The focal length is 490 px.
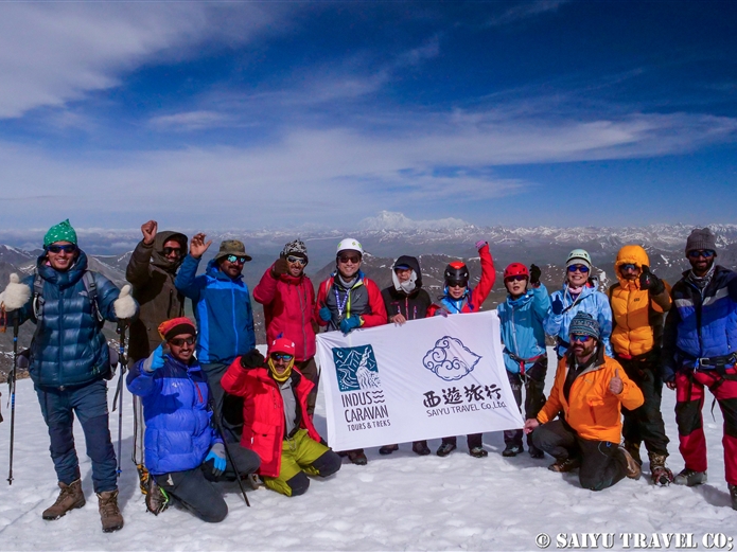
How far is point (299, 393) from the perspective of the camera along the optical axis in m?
7.32

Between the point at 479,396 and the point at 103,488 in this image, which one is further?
the point at 479,396

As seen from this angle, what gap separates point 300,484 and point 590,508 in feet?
12.6

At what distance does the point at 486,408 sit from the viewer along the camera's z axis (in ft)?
26.2

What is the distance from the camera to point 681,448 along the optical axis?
272 inches

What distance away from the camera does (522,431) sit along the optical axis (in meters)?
8.50

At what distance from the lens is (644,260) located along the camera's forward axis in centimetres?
698

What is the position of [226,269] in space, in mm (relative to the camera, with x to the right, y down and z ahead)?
(-2139, -93, 7421)

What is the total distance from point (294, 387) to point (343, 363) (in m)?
1.15

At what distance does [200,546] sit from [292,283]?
3771 millimetres

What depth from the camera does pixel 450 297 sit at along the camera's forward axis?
8425 mm

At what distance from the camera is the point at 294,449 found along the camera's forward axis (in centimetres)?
714

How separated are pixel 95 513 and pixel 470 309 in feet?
20.2

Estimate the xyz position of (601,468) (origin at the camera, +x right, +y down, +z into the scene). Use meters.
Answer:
(3.21, 2.66, 6.77)

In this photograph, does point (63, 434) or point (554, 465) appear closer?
point (63, 434)

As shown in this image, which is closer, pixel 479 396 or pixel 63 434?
pixel 63 434

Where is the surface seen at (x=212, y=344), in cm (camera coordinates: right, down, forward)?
(-230, 102, 728)

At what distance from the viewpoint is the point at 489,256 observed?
8345 millimetres

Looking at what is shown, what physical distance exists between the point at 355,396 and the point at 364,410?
26 cm

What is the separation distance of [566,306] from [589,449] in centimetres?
204

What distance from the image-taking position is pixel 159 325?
22.3 feet
